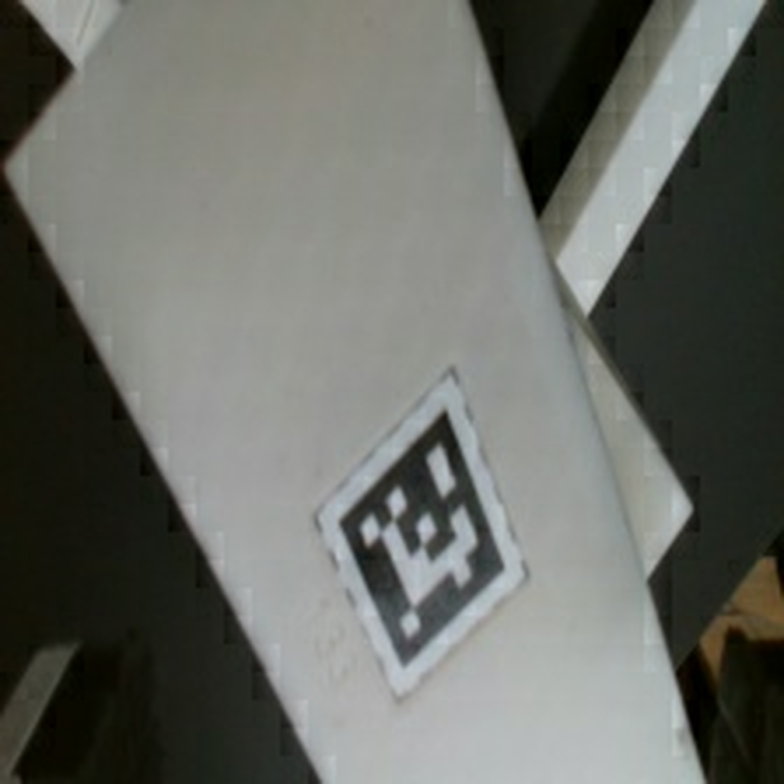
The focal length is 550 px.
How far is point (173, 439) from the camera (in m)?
0.08
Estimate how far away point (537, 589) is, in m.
0.09
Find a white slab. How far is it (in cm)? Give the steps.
Location: (274, 225)
Opposite edges: (164, 468), (568, 342)
Size in pixels = sqrt((568 - 164)^2 + (468 - 342)^2) = 423 px
True size: about 6.1 cm
Depth = focal length * true size / size in pixels = 550 * 6.1 / 423 = 7.9 cm
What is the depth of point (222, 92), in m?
0.07
